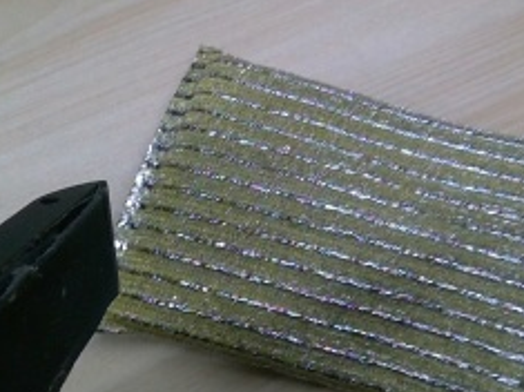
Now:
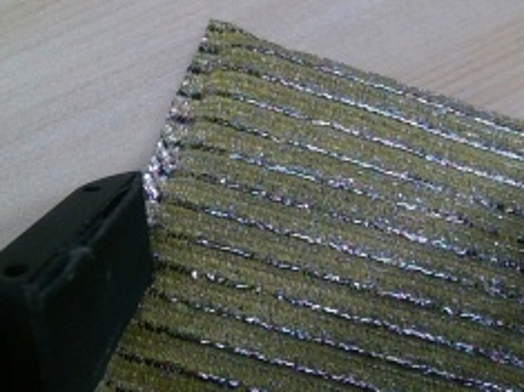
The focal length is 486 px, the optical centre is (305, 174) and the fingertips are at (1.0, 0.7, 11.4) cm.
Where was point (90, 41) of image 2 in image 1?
[115, 60]
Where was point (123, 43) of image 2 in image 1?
[139, 61]
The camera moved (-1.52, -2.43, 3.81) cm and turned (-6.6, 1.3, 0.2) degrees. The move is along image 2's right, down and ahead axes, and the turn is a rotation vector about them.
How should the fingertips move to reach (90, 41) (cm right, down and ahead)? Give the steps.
In image 1: (115, 60)
Lens distortion: small
Without the rotation = (115, 60) rotated by (6.6, -1.3, -0.2) degrees = (95, -2)
Parallax in y = -2 - 41 = -43 px
Pixels from centre = -2 - 174 = -176 px
Depth = (focal length · move down - pixels from centre · move ahead) / parallax = (486 · (-2.43) - (-176) · 3.81) / (-43) = (-1180.98 - (-670.56)) / (-43) = -510.42 / (-43) = 11.9 cm
Right of the camera = (x - centre x) · depth / focal length = (90 - 305) · 11.9 / 486 = -5.3 cm
Down from the camera = (y - centre y) · depth / focal length = (41 - 174) · 11.9 / 486 = -3.3 cm
Offset = (right, down, depth) - fingertips = (-5.3, -3.3, 11.9) - (1.0, 0.7, 11.4) = (-6.3, -4.0, 0.5) cm
If I closed now, would that point be between the fingertips? no
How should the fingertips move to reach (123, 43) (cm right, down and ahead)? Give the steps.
In image 1: (139, 61)
Lens distortion: small
Without the rotation = (139, 61) rotated by (6.6, -1.3, -0.2) degrees = (120, 0)
Parallax in y = 0 - 43 = -43 px
Pixels from centre = 0 - 174 = -174 px
Depth = (focal length · move down - pixels from centre · move ahead) / parallax = (486 · (-2.43) - (-174) · 3.81) / (-43) = (-1180.98 - (-662.94)) / (-43) = -518.04 / (-43) = 12.0 cm
Right of the camera = (x - centre x) · depth / focal length = (123 - 305) · 12.0 / 486 = -4.5 cm
Down from the camera = (y - centre y) · depth / focal length = (43 - 174) · 12.0 / 486 = -3.2 cm
Offset = (right, down, depth) - fingertips = (-4.5, -3.2, 12.0) - (1.0, 0.7, 11.4) = (-5.5, -3.9, 0.6) cm
If I closed now, would that point be between the fingertips? no
